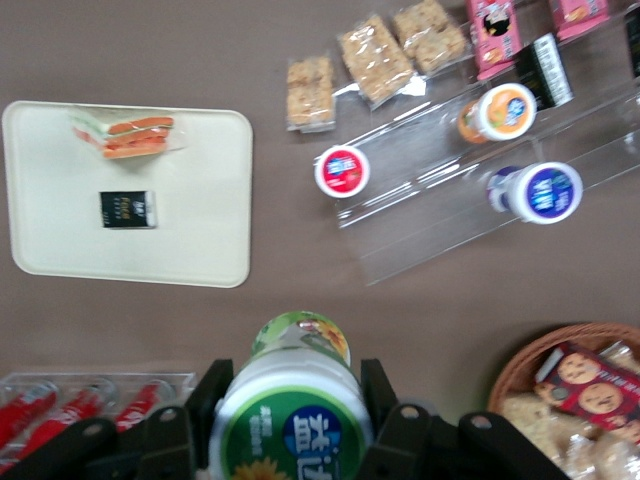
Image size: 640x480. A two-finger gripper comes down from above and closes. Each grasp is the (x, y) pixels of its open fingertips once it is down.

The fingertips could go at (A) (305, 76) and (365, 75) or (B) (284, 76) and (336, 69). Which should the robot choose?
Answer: B

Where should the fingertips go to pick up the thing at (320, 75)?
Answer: [[281, 96], [339, 92]]

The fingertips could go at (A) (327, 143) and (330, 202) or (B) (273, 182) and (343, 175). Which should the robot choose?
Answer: A

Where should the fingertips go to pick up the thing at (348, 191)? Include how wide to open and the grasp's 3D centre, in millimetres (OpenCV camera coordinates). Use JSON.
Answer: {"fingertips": [[309, 171], [375, 174]], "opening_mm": 74, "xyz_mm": [20, -77, 435]}

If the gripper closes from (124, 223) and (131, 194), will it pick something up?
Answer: No

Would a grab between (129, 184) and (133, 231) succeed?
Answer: Yes

